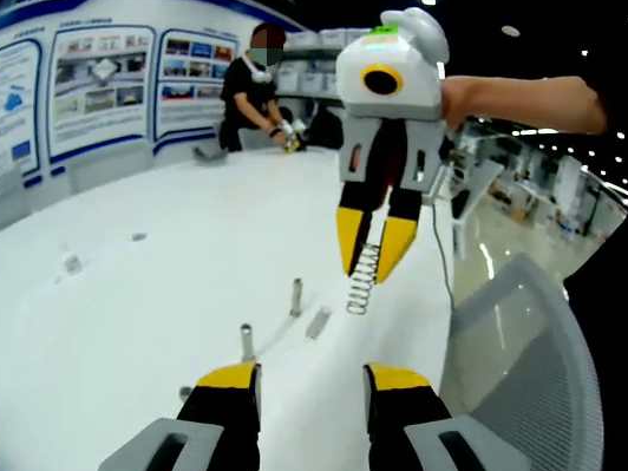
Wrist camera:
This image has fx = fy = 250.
camera range to the spot at (504, 298)	11.3 inches
the spot at (183, 362) depth estimate	9.1 inches
closer one (the spot at (350, 442), the spot at (324, 218))	the spot at (350, 442)
the spot at (445, 242) camera depth	24.1 inches
farther from camera (the spot at (129, 314) vs the spot at (249, 201))	the spot at (249, 201)
the spot at (504, 298) to the spot at (445, 242) dist	13.4 inches
